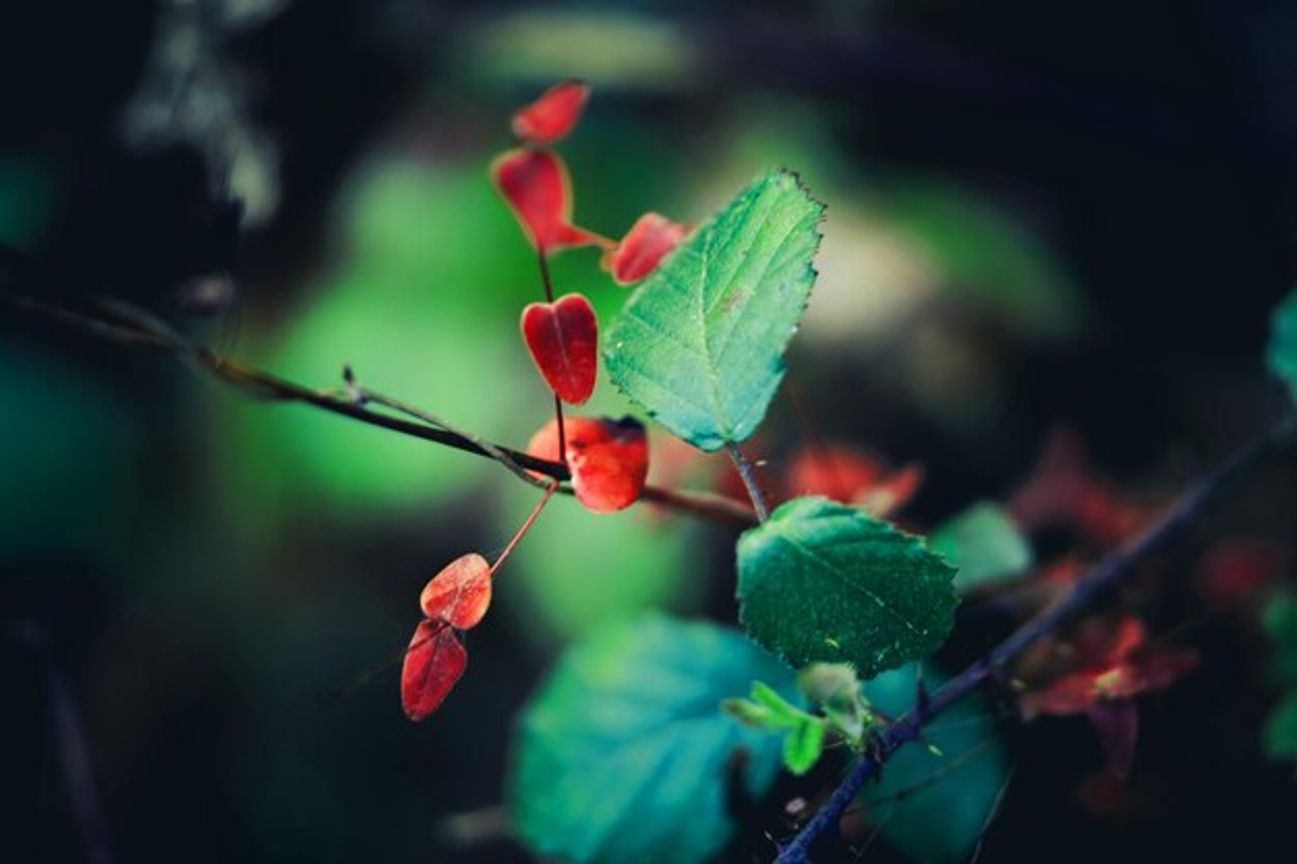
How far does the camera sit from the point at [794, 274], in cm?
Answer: 15.8cm.
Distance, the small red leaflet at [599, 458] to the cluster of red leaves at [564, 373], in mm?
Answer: 14mm.
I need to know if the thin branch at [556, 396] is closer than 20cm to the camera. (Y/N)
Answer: Y.
